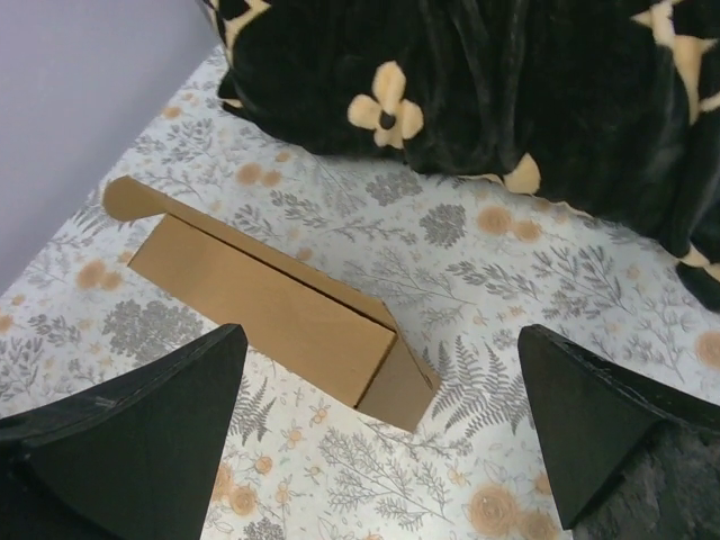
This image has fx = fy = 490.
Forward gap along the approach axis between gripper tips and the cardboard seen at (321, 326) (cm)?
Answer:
12.1
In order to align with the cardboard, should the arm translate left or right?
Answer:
left
